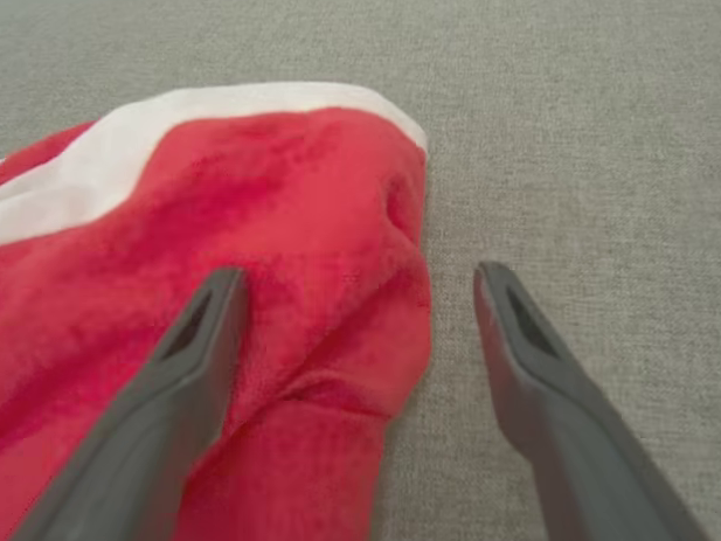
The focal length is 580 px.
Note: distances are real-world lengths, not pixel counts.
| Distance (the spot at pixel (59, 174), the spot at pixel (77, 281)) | 4 centimeters |
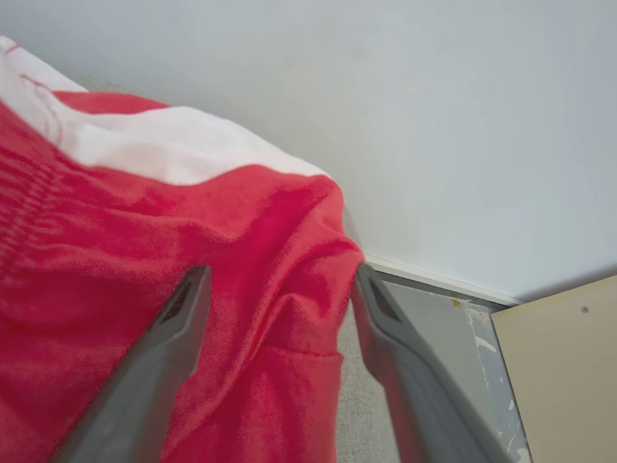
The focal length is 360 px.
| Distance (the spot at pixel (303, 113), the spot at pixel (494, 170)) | 26 centimeters |
